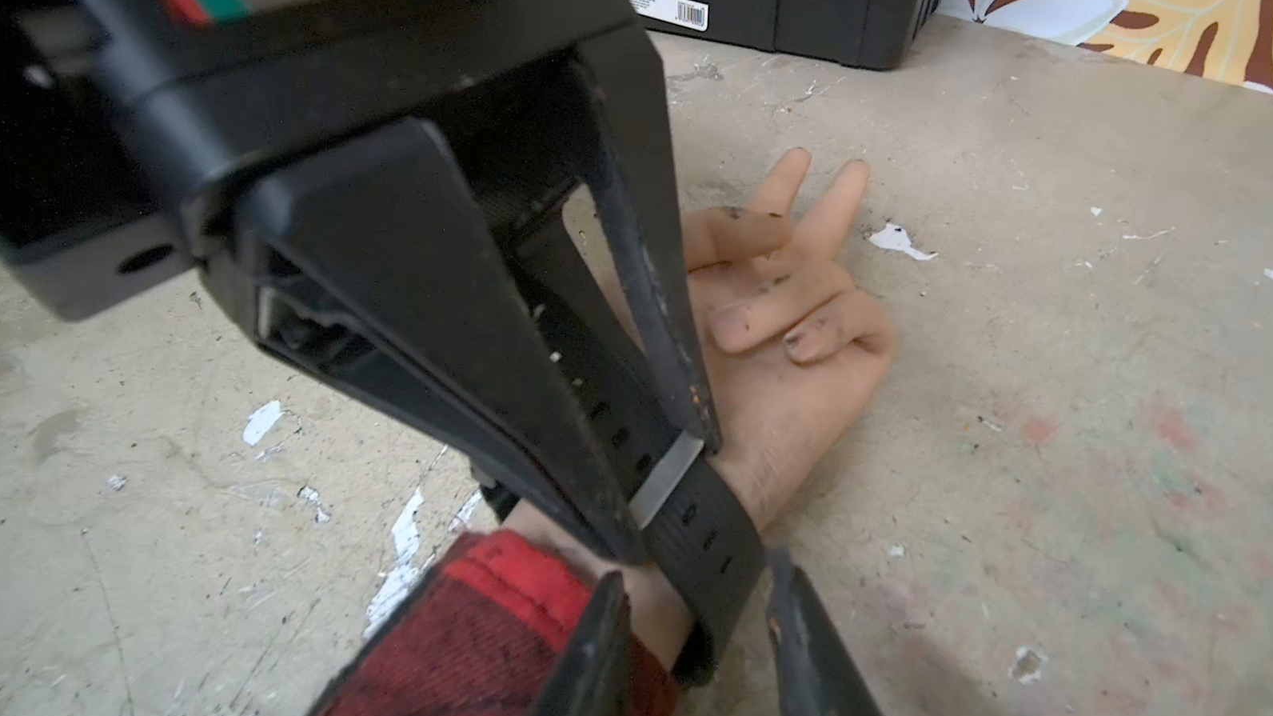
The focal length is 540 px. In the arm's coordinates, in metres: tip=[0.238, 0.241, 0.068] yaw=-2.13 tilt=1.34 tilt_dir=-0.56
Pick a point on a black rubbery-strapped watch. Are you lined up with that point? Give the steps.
Black rubbery-strapped watch: pixel (697, 524)
Going straight down, the gripper lands at: (700, 599)
Offset right in the picture ≈ -0.001 m
Offset up in the picture ≈ 0.015 m
Picture right, in the arm's axes = (cos(yaw), sin(yaw)) = (cos(-2.13), sin(-2.13)) = (-0.531, -0.848)
Picture up, in the arm's axes = (-sin(yaw), cos(yaw)) = (0.848, -0.531)
Move = offset right × picture right + offset up × picture up = -0.001 × (-0.531, -0.848) + 0.015 × (0.848, -0.531) = (0.013, -0.007) m
Target = tip + move = (0.238, 0.241) + (0.013, -0.007) = (0.251, 0.234) m
Distance to move = √(0.013² + (-0.007)²) = 0.015 m
Lined up (within 0.02 m)? 0.015 < 0.02, so yes
